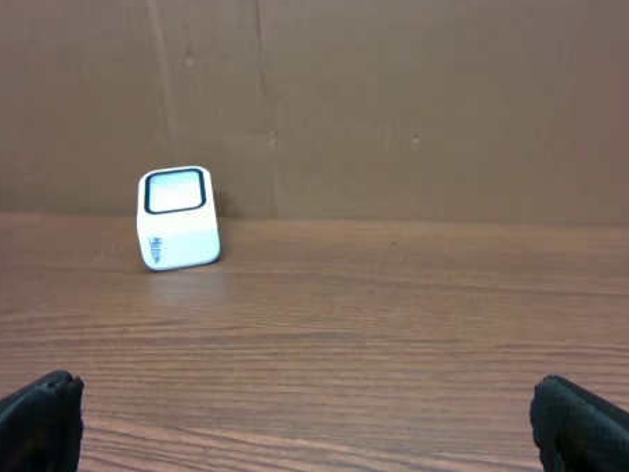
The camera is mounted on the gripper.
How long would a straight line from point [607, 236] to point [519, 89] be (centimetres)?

About 21.6 cm.

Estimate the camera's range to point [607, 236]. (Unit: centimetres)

About 55.6 cm.

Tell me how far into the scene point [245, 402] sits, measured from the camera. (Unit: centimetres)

About 34.0 cm.

